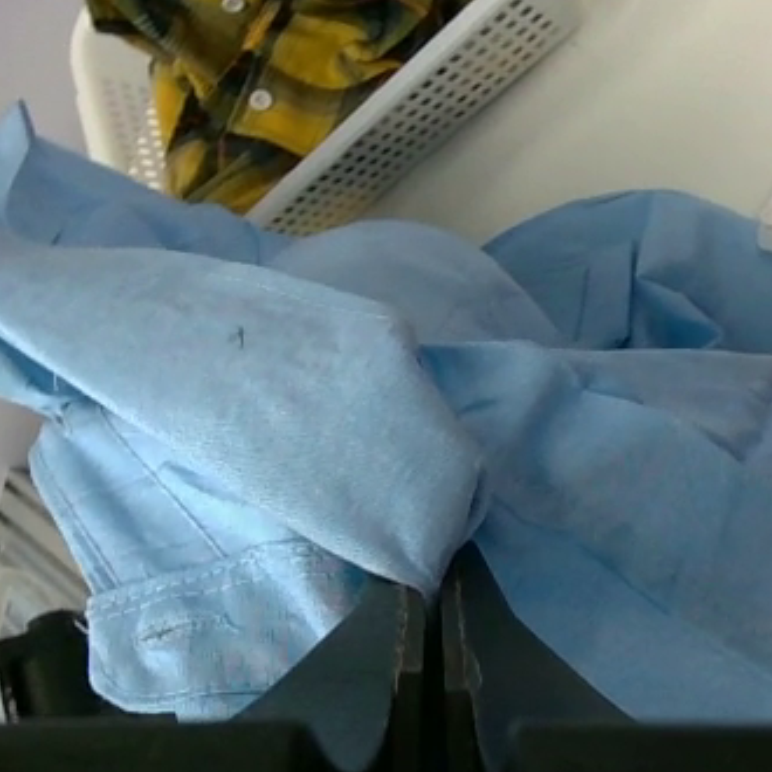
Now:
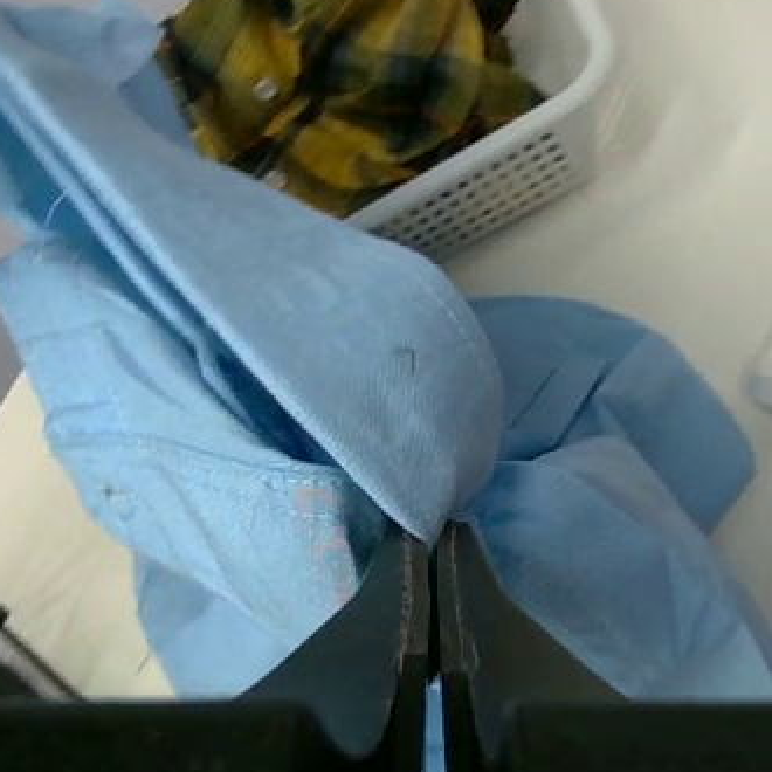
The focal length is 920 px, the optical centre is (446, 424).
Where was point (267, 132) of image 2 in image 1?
[246, 44]
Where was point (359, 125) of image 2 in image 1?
[332, 19]
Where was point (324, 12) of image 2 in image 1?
out of view
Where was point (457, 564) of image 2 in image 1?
on the gripper
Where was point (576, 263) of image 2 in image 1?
[577, 120]
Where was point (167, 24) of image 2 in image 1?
out of view
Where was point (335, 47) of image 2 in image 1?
out of view
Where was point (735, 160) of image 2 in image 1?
out of view
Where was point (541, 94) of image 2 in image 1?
out of view
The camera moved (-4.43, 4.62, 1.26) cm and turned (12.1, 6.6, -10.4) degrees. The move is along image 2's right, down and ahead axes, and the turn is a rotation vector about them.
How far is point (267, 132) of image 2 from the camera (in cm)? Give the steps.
Same point in image 1: (246, 44)
Lens distortion: small
Without the rotation = (246, 44) rotated by (-12.1, -6.6, 10.4) degrees = (202, 211)
Shift in y = 211 - 132 = 79 px
Pixels from centre = 211 - 424 = -213 px
Depth = (focal length · move down - pixels from centre · move ahead) / shift = (920 · 4.62 - (-213) · 1.26) / 79 = (4250.4 - (-268.38)) / 79 = 4518.78 / 79 = 57.2 cm
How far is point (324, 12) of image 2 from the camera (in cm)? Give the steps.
Same point in image 1: out of view, so can't triangulate
Depth ≈ 51.9 cm
